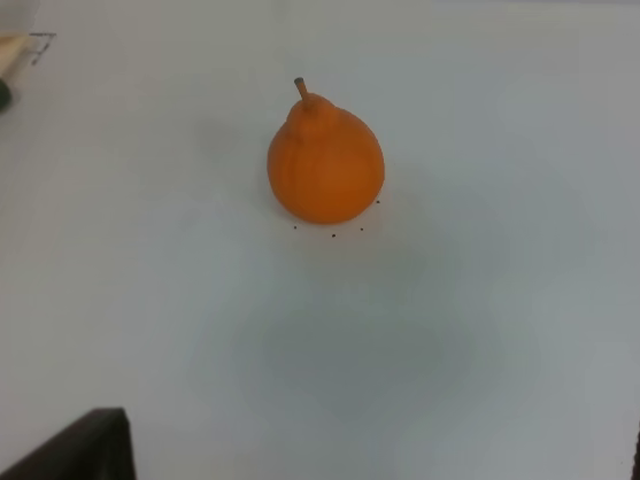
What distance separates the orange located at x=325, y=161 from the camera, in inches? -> I'd estimate 17.8 inches.
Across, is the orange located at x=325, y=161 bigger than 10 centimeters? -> no
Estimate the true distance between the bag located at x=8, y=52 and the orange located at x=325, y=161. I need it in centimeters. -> The distance is about 33.0 centimeters.
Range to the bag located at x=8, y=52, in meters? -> The bag located at x=8, y=52 sits about 0.596 meters away.
